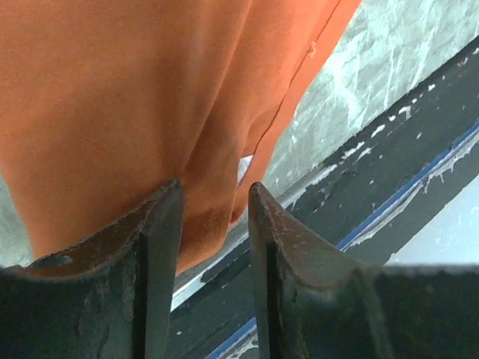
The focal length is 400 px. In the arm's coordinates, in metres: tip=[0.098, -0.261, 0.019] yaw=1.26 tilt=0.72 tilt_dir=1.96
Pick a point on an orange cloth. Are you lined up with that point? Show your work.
Orange cloth: at (142, 30)
Spot straight below the gripper: (207, 181)
Gap right in the image ≈ -0.021 m
Gap up in the image ≈ 0.058 m
Image right, in the arm's axes = (cos(yaw), sin(yaw)) = (cos(1.26), sin(1.26)) = (0.306, 0.952)
Image up, in the arm's axes = (-sin(yaw), cos(yaw)) = (-0.952, 0.306)
Move = gap right × image right + gap up × image up = -0.021 × (0.306, 0.952) + 0.058 × (-0.952, 0.306) = (-0.062, -0.002) m
Target = tip + move = (0.098, -0.261) + (-0.062, -0.002) = (0.036, -0.263) m
Distance to move = √((-0.062)² + (-0.002)²) = 0.062 m
Lined up (within 0.02 m)? 0.062 ≥ 0.02, so no
